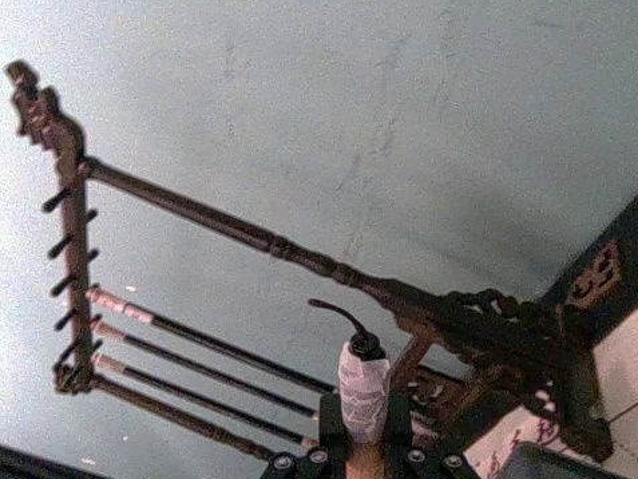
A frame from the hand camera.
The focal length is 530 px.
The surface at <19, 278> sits 62.8 cm from the camera.
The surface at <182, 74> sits 38.0 cm from the camera.
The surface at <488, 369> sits 29.1 cm from the camera.
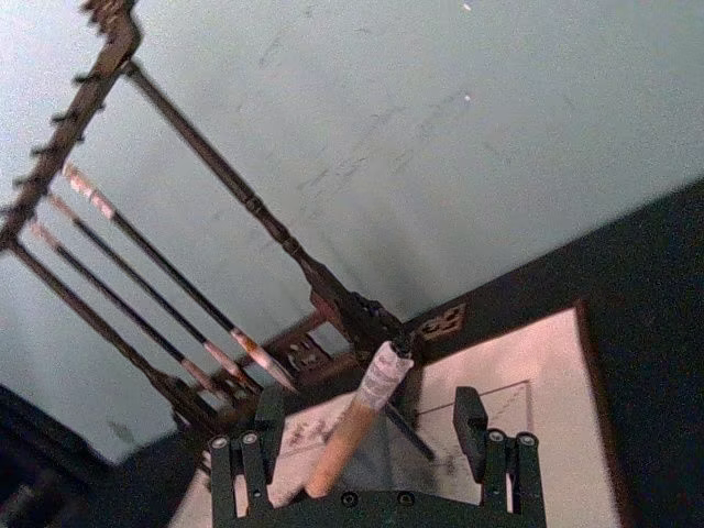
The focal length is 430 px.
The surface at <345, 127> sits 38.4 cm from the camera.
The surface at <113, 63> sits 28.7 cm from the camera.
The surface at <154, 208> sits 50.1 cm from the camera.
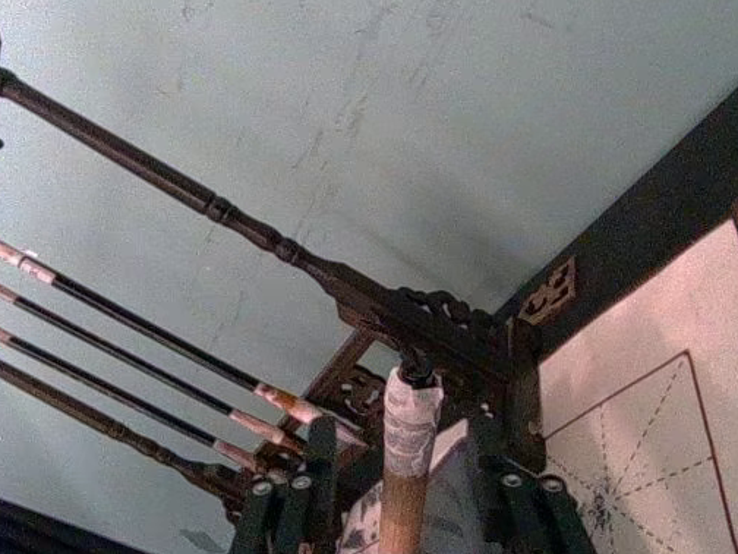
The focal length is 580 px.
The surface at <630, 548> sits 21.6 cm from the camera.
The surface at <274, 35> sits 34.4 cm from the camera.
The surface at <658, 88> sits 31.3 cm from the camera.
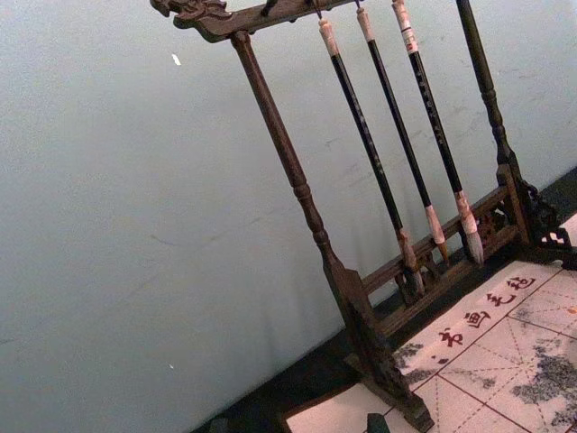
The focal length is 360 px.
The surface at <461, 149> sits 46.6 cm from the camera.
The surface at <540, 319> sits 28.4 cm from the camera.
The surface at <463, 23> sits 29.1 cm from the camera.
